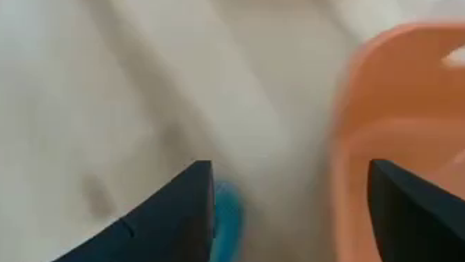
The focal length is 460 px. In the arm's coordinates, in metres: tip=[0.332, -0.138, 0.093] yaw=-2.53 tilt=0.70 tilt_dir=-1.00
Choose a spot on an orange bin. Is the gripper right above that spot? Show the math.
Orange bin: at (462, 88)
Going straight down, the gripper lands at: (273, 222)
Error right in the picture ~ 0.080 m
Error up in the picture ~ 0.054 m
Picture right, in the arm's axes = (cos(yaw), sin(yaw)) = (cos(-2.53), sin(-2.53)) = (-0.819, -0.574)
Picture up, in the arm's axes = (-sin(yaw), cos(yaw)) = (0.574, -0.819)
Move = error right * picture right + error up * picture up = 0.080 * (-0.819, -0.574) + 0.054 * (0.574, -0.819) = (-0.035, -0.090) m
Target = tip + move = (0.332, -0.138) + (-0.035, -0.090) = (0.297, -0.228) m
Distance to move = sqrt((-0.035)**2 + (-0.090)**2) = 0.097 m
Lined up (within 0.02 m)? 0.097 >= 0.02, so no
